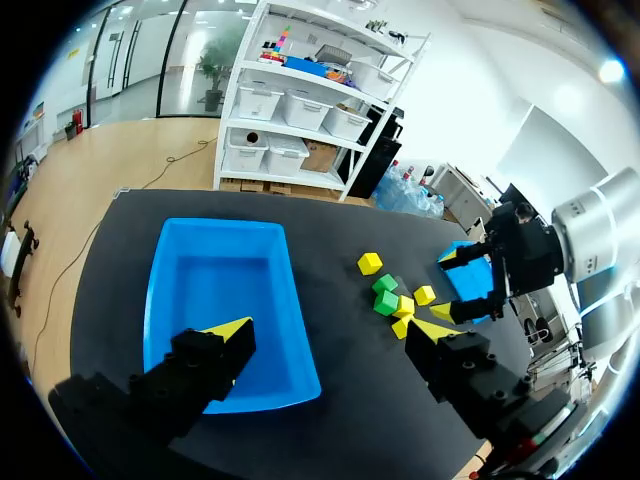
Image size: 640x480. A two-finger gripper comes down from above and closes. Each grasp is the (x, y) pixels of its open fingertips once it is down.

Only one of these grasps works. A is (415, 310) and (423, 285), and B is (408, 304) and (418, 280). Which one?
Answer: A

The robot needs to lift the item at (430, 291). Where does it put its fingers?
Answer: [[416, 286], [425, 309]]

